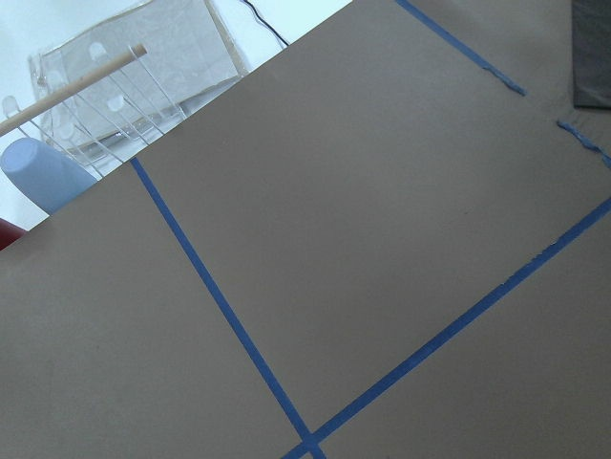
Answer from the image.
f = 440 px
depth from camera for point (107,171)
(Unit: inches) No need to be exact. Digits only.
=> 28
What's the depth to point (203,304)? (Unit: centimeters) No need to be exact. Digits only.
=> 48
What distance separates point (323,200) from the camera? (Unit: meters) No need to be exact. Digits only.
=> 0.50
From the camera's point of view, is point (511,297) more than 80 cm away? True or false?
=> False
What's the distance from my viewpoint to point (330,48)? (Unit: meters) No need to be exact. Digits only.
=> 0.57
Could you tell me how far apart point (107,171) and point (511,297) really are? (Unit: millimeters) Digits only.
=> 599
